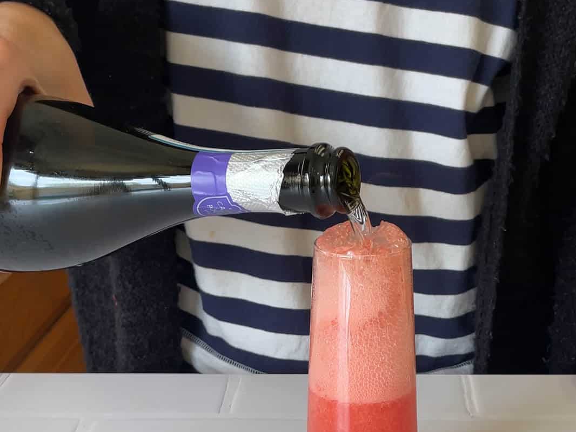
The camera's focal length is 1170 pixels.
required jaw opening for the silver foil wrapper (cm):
3.0
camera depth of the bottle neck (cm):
53.7
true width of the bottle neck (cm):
3.3
